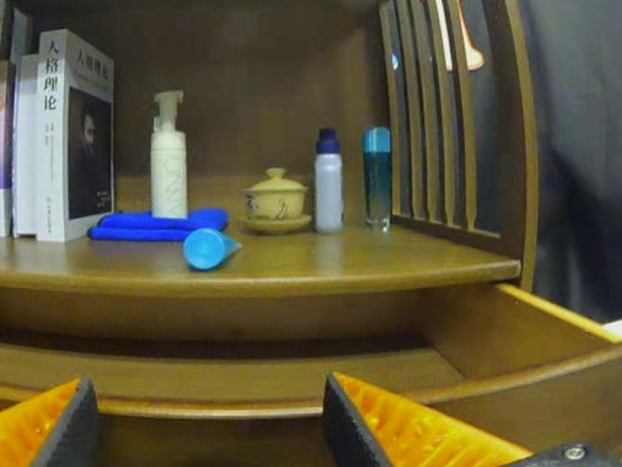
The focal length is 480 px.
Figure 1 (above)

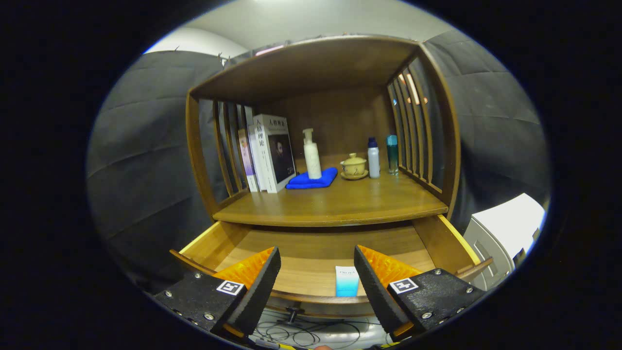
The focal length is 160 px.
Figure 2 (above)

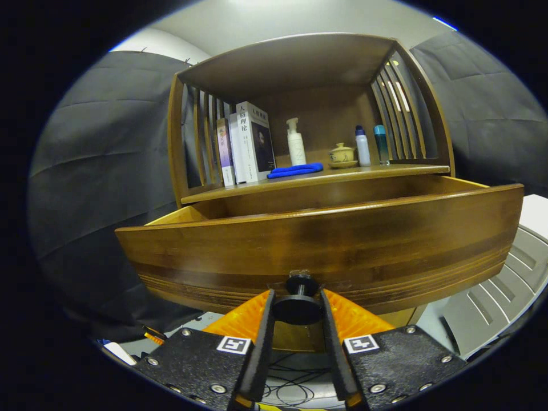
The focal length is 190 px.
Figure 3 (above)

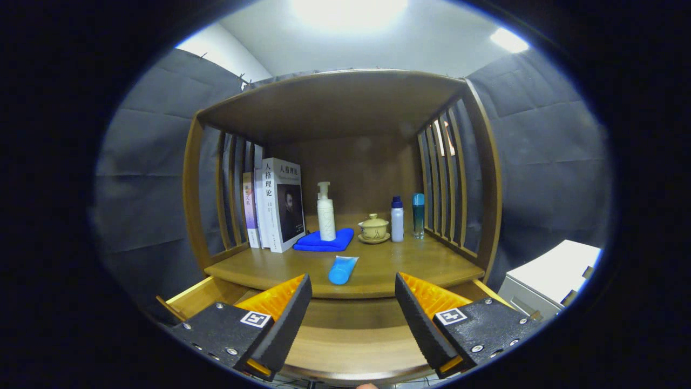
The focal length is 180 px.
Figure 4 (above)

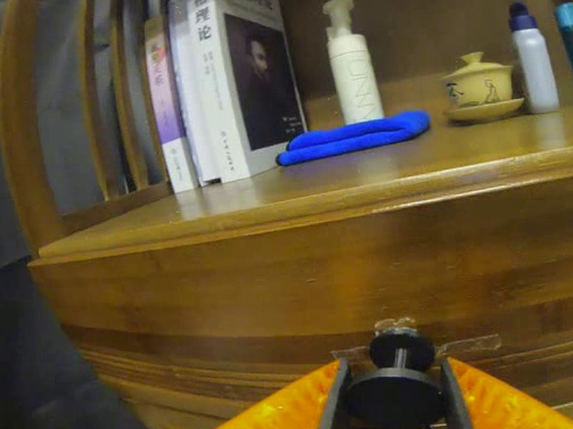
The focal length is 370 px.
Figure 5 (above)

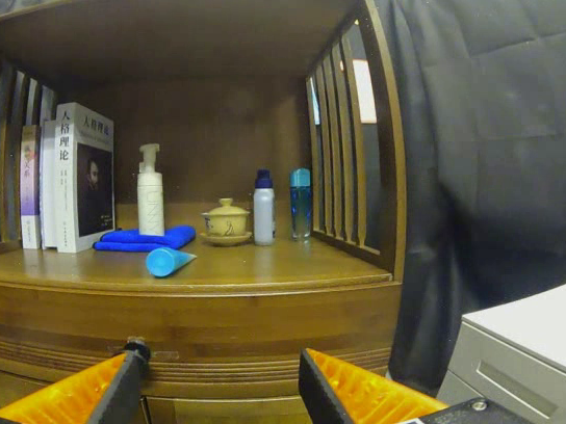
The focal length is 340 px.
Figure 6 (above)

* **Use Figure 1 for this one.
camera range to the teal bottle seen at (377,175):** 58.9 cm
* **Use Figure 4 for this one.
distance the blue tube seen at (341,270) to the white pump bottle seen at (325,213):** 23.7 cm
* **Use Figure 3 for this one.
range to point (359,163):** 47.6 cm
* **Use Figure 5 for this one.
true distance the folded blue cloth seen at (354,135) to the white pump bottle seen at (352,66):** 14.5 cm
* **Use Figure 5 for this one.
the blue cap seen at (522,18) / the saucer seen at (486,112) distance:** 18.0 cm
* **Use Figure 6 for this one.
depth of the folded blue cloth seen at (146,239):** 48.5 cm
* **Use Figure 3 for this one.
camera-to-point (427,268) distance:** 11.3 cm
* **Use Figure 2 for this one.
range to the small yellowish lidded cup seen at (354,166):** 45.3 cm
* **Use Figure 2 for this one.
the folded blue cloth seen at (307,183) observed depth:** 46.7 cm
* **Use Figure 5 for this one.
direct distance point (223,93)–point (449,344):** 40.2 cm
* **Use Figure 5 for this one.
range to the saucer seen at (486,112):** 41.8 cm
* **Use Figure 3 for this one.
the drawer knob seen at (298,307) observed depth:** 10.8 cm
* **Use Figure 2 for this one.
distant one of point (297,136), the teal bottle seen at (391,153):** point (297,136)
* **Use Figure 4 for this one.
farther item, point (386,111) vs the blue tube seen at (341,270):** point (386,111)
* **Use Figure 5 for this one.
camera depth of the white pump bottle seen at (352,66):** 51.3 cm
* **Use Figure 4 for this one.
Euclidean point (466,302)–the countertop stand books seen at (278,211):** 41.5 cm
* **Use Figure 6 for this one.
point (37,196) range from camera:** 44.0 cm
